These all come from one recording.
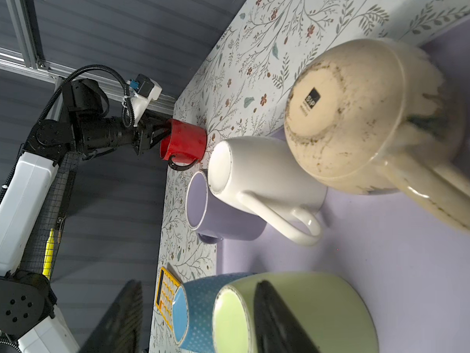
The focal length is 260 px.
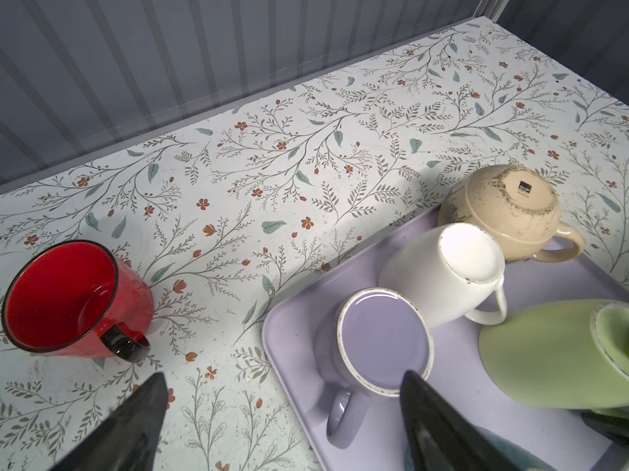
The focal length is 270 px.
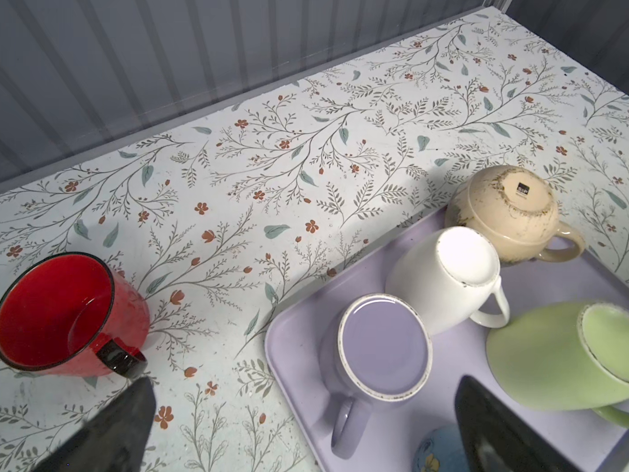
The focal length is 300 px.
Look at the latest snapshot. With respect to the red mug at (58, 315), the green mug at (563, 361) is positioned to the right in the frame.
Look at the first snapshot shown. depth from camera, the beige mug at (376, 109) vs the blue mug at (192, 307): closer
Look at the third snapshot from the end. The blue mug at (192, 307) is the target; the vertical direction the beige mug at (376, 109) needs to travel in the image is down.
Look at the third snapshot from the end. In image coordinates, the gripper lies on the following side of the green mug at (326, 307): left.
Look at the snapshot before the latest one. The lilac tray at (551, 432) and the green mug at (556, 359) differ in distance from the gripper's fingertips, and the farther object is the lilac tray.
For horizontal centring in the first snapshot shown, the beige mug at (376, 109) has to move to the left.
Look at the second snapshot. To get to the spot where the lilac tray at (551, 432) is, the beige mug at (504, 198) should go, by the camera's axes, 3.7 cm right, 20.7 cm down and 0.9 cm back.
